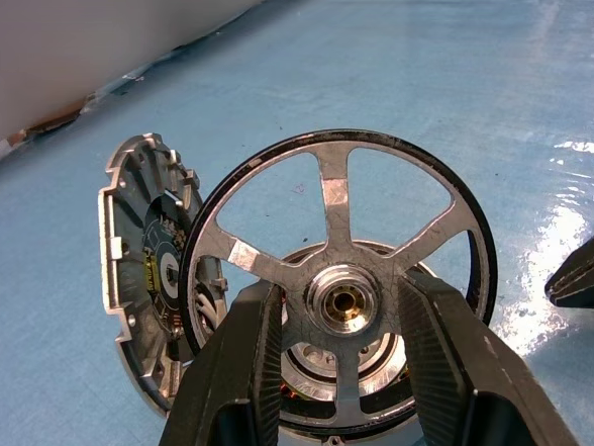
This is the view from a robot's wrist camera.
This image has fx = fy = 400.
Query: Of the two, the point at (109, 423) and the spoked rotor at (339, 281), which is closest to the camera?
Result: The spoked rotor at (339, 281).
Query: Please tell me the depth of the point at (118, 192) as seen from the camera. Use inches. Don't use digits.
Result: Five inches.
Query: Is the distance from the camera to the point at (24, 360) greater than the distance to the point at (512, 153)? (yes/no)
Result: No.
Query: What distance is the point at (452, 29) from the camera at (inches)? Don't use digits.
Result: Seventeen inches.
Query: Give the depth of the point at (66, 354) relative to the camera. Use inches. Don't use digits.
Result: Nine inches.
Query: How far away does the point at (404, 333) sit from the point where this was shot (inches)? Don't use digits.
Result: Three inches.
